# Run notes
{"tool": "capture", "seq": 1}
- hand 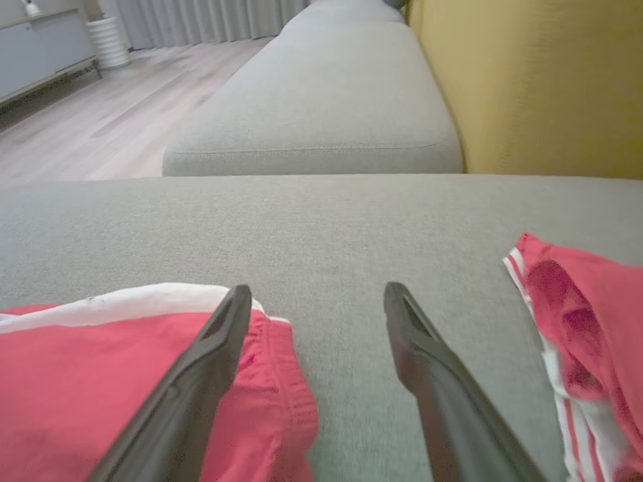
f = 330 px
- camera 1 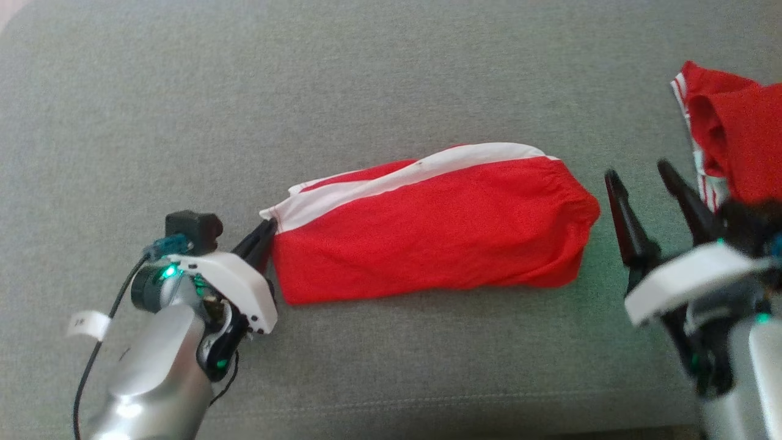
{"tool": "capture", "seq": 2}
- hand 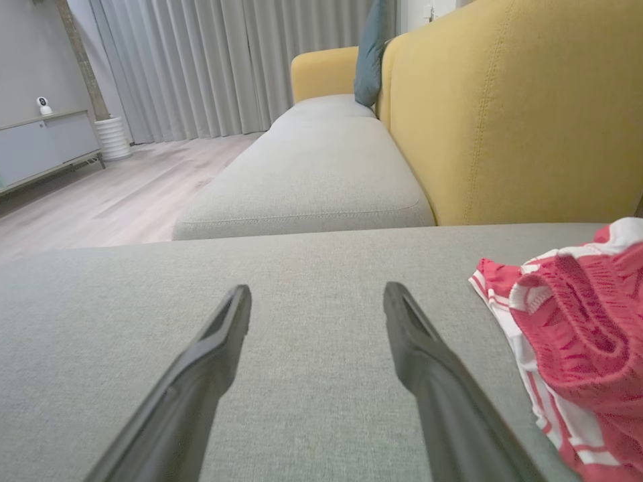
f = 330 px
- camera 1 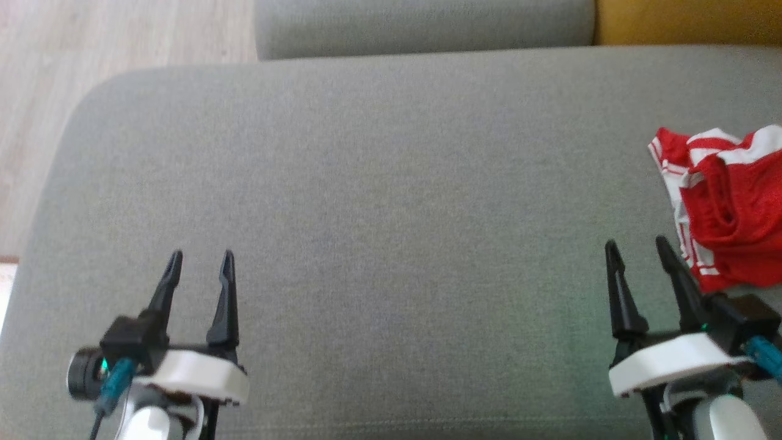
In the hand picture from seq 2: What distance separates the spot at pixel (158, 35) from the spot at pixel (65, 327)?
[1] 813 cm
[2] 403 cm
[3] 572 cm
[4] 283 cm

[2]

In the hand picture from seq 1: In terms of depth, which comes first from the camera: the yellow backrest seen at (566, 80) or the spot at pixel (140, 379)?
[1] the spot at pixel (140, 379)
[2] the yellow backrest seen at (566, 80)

[1]

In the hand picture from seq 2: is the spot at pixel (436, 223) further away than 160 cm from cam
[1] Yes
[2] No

[2]

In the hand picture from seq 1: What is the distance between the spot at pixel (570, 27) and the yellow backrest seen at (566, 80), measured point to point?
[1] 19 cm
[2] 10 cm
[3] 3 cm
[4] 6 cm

[4]

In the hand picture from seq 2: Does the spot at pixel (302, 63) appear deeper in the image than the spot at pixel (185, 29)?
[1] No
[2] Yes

[1]

